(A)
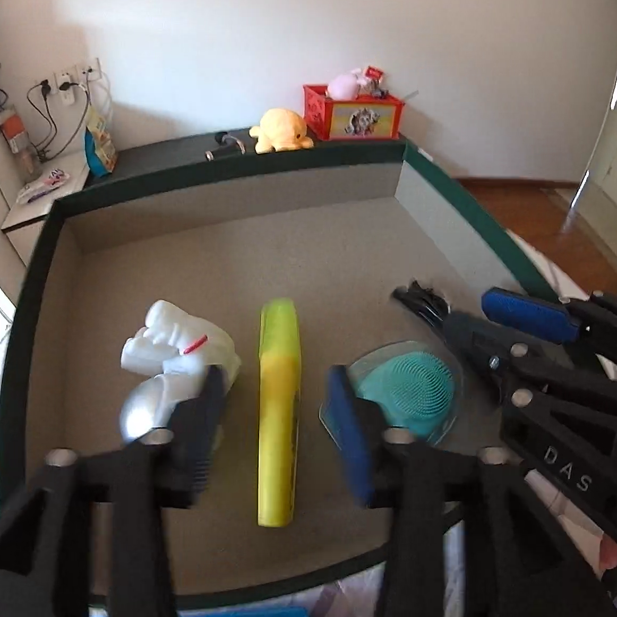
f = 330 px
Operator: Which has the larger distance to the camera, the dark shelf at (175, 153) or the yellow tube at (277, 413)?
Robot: the dark shelf
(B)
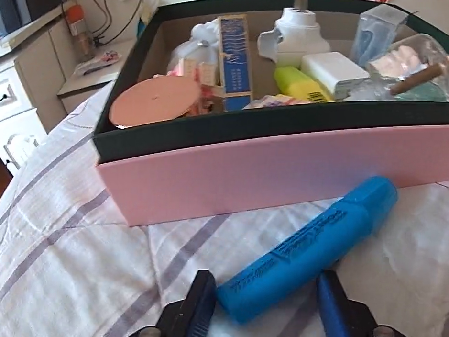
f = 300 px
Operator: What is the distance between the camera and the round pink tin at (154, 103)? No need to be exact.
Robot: 120 mm
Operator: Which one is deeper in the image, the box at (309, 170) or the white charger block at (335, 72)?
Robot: the white charger block
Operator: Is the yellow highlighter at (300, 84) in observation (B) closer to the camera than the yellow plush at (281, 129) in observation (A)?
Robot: yes
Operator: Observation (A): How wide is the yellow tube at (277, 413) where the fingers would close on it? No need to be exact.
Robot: 17 mm
